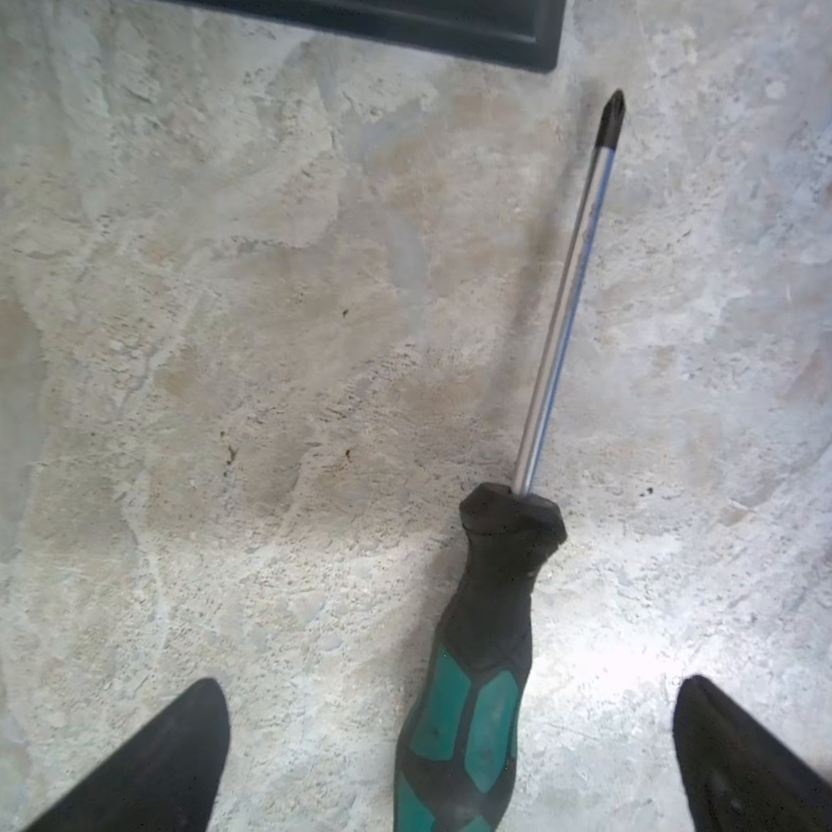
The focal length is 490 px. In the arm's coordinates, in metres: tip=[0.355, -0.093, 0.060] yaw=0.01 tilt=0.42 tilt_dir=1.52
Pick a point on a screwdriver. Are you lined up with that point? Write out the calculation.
Screwdriver: pixel (456, 748)
Going straight down, the gripper lands at: (451, 616)
Offset right in the image ≈ 0.001 m
Offset up in the image ≈ -0.028 m
Image right, in the arm's axes = (cos(yaw), sin(yaw)) = (cos(0.01), sin(0.01)) = (1.000, 0.010)
Image up, in the arm's axes = (-sin(yaw), cos(yaw)) = (-0.010, 1.000)
Move = offset right × image right + offset up × image up = 0.001 × (1.000, 0.010) + (-0.028) × (-0.010, 1.000) = (0.001, -0.028) m
New position = tip + move = (0.355, -0.093) + (0.001, -0.028) = (0.356, -0.121) m
Length of the move = √(0.001² + (-0.028)²) = 0.028 m
Lined up (within 0.02 m)? 0.028 ≥ 0.02, so no
